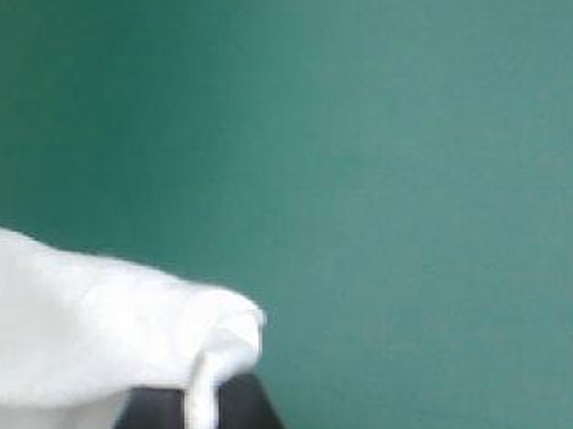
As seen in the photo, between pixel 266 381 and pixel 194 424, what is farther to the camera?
pixel 266 381

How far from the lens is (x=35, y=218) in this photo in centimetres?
41.9

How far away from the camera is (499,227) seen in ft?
1.309

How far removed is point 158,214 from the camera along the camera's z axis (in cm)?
41.4

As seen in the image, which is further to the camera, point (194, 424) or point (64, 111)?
point (64, 111)

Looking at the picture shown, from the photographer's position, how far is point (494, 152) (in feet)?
1.337

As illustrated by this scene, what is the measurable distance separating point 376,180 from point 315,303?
6.2 cm

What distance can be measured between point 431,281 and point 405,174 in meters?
0.049

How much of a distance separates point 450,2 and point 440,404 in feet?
0.601

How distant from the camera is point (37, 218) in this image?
1.373 feet

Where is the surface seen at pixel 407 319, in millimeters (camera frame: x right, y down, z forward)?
(51, 45, 392)

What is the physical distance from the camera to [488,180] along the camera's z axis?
40.4 centimetres

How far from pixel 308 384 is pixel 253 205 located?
0.084 meters

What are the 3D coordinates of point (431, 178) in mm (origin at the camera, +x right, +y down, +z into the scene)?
(64, -16, 407)

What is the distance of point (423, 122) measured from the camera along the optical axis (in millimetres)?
414

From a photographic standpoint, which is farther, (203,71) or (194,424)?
(203,71)

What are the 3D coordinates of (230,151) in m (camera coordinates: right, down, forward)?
(-0.026, -0.030, 0.418)

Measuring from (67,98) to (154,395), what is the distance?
0.346 metres

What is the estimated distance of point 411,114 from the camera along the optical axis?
415 millimetres

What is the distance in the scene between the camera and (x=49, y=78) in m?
0.436

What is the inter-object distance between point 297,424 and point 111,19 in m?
0.216
